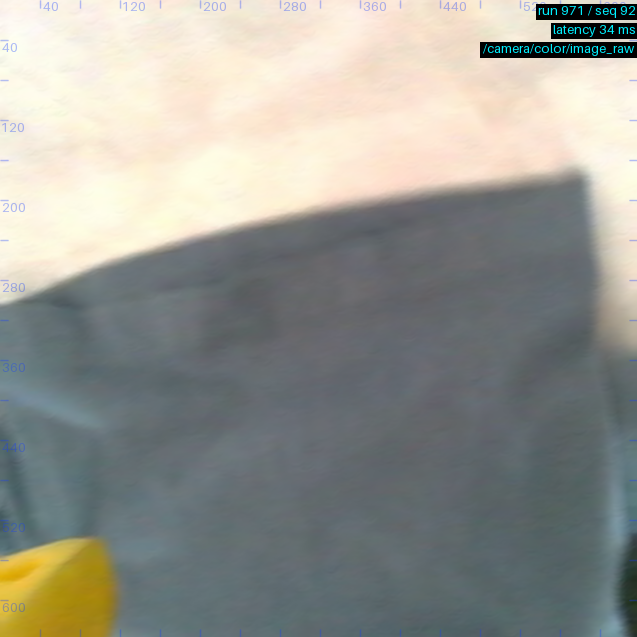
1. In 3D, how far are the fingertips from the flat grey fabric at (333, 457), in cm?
11.1
